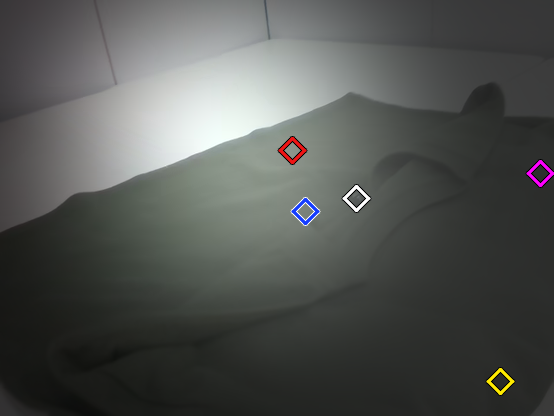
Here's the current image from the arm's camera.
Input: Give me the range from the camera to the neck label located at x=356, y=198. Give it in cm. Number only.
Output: 44.5
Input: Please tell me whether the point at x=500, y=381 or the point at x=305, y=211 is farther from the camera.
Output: point at x=305, y=211
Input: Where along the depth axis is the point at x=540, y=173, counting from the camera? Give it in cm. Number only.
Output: 41.0
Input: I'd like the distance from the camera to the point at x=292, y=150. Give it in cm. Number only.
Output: 56.9
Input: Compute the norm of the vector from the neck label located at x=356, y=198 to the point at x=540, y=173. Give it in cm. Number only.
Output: 14.0
